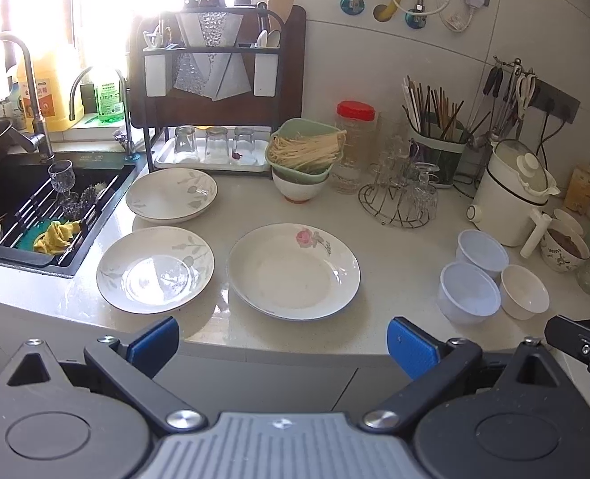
(1) need distance pixel 163,161 to pixel 491,263
Report lengths in mm.
Solution: They're about 774 mm apart.
(2) What is the Euclidean distance between pixel 490,9 and pixel 208,6? Report lengths in mm.
Solution: They're about 686 mm apart.
(3) Determine whether pixel 163,161 is positioned at a distance of less than 1000 mm from the camera. Reply YES or NO.
Solution: YES.
(4) is pixel 491,263 further away than 340 mm from cam
Reply YES or NO.
Solution: YES.
(5) How far do you reckon pixel 29,296 is from pixel 261,86? Report lengths in mm.
Solution: Approximately 581 mm.
(6) I need to know which of pixel 261,86 and pixel 90,100 is farther from the camera.
Solution: Pixel 90,100 is the more distant one.
(7) Checking: how far is pixel 208,6 from my camera right now? Report lengths in mm.
Solution: About 496 mm from the camera.
